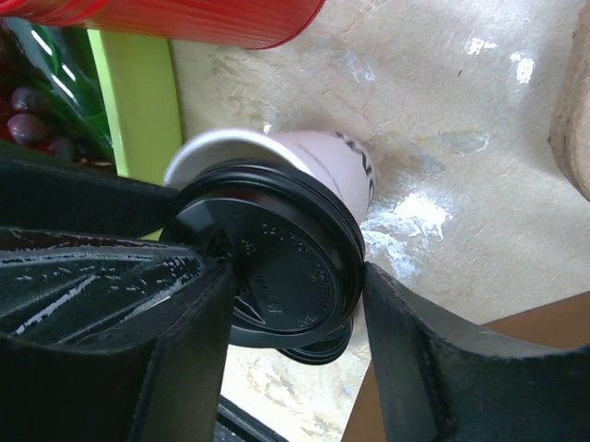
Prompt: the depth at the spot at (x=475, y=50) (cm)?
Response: 18.6 cm

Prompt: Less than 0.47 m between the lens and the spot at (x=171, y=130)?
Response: Yes

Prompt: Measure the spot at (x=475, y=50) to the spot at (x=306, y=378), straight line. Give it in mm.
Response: 279 mm

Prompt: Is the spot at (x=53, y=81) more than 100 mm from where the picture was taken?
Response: Yes

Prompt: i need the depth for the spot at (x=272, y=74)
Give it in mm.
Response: 236 mm

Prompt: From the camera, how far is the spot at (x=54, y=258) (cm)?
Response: 10.3 cm

